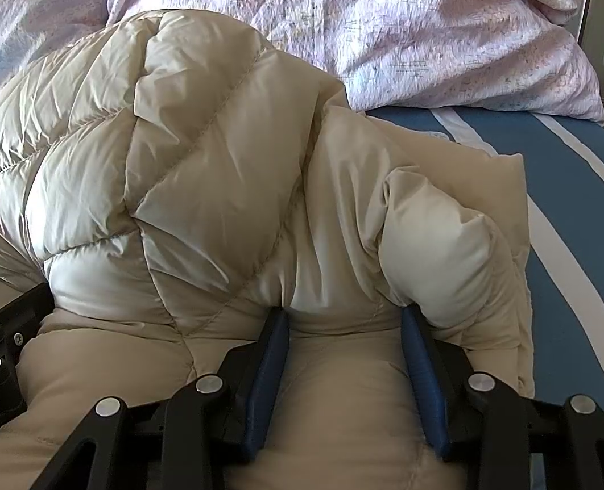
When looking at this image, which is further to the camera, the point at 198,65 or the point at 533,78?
the point at 533,78

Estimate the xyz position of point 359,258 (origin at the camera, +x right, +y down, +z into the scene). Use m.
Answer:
(0.017, 0.004, 0.104)

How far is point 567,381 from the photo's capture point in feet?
0.393

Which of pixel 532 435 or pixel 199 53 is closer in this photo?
pixel 532 435

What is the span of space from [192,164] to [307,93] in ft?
0.145

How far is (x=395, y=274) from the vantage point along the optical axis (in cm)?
9.8

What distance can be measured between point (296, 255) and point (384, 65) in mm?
237

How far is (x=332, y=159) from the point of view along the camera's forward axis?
0.103 metres

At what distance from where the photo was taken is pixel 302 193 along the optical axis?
10.9 cm

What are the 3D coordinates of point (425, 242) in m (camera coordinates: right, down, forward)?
(0.032, -0.001, 0.088)

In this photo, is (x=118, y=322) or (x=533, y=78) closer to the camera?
(x=118, y=322)

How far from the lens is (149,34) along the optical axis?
10.3cm

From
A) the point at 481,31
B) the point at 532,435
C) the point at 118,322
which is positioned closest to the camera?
the point at 532,435

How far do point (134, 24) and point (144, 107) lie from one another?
4.6cm

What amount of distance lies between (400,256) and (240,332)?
5.8 cm

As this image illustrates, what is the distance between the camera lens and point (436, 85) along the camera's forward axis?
273mm

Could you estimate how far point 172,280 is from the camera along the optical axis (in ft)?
0.347

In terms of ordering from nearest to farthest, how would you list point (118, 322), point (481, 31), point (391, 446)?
point (391, 446) → point (118, 322) → point (481, 31)

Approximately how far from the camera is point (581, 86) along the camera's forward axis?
0.270m

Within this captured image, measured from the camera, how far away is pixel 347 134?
0.103 meters

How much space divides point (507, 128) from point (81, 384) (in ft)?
1.189

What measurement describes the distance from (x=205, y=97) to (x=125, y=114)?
0.088ft

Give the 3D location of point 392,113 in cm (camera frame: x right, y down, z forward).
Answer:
(8.2, -12.2, 30.2)
